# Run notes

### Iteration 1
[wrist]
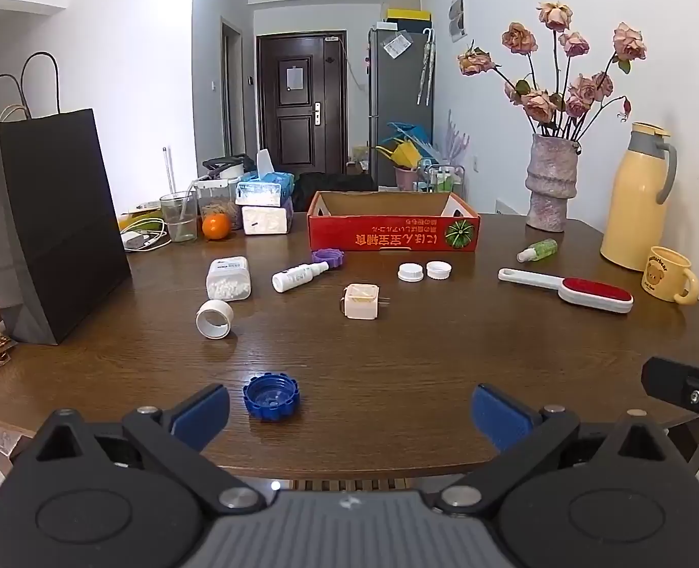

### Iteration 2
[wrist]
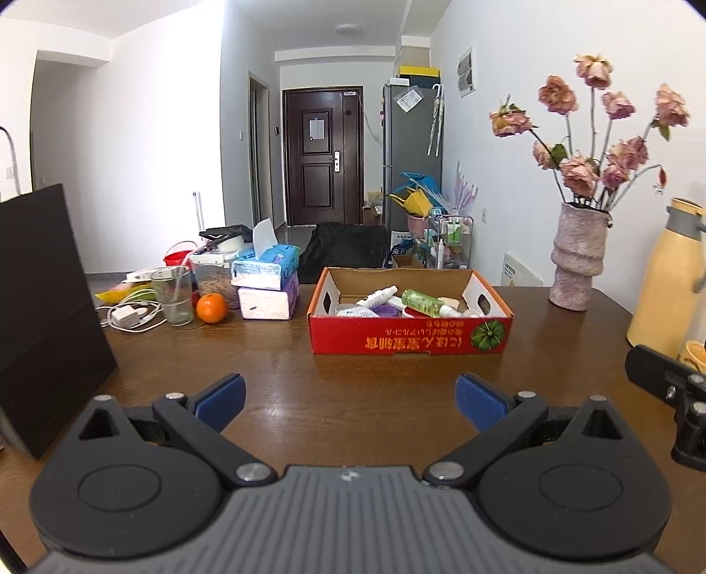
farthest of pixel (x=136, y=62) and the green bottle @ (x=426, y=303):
Pixel (x=136, y=62).
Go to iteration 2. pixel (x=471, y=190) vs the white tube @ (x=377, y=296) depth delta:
1.47m.
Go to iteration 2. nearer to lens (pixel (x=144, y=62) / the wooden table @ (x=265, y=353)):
The wooden table @ (x=265, y=353).
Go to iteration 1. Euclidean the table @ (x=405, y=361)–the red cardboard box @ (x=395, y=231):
0.33m.
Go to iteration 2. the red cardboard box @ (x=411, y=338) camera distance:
0.49m.
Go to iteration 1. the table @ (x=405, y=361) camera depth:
0.41m.
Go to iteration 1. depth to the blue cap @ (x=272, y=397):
0.35m.
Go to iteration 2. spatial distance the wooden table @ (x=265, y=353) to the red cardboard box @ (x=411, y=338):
0.23m.
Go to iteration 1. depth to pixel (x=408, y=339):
0.45m.
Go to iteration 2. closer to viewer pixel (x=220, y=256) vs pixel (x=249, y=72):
Pixel (x=220, y=256).
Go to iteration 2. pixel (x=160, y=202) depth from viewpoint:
2.59m.
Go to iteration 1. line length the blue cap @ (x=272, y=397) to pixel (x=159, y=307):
0.28m.
